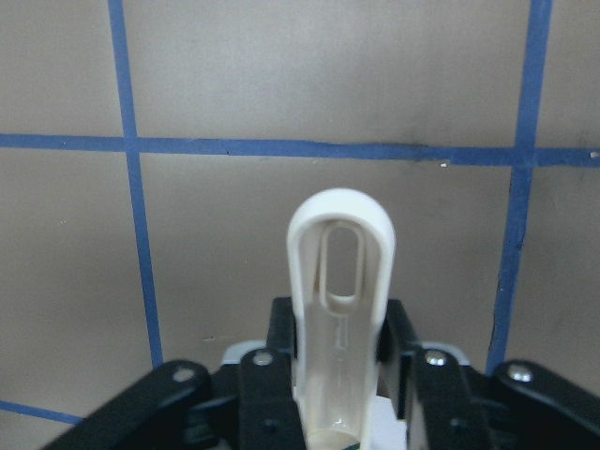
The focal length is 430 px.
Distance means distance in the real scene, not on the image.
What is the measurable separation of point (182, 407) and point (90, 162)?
0.252 meters

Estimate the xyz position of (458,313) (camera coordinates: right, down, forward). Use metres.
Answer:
(0.093, 0.054, 0.260)

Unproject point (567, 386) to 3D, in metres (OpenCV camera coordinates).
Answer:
(0.059, 0.037, 0.097)

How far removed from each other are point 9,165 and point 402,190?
0.282m

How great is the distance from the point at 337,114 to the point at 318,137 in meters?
0.017

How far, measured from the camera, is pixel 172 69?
268 mm

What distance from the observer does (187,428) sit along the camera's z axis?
9.8cm

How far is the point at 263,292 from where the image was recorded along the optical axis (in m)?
0.290

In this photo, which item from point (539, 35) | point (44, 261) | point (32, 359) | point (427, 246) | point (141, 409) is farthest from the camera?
point (32, 359)

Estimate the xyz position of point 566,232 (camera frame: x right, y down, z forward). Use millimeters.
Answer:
(142, 4, 234)

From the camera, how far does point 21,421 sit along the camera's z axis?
382 mm

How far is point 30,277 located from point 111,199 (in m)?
0.106

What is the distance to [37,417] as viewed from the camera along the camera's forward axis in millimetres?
375

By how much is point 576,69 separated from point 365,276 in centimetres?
16.5

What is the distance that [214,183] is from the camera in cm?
27.9

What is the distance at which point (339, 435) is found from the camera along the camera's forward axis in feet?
0.549

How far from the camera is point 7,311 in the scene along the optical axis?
35.4cm

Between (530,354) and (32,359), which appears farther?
(32,359)

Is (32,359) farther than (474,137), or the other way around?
(32,359)

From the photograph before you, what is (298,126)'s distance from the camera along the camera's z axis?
0.842 feet

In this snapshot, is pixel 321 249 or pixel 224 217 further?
pixel 224 217

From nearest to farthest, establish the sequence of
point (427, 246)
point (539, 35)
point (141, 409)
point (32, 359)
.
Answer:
point (141, 409) < point (539, 35) < point (427, 246) < point (32, 359)

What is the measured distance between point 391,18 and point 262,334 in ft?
0.693
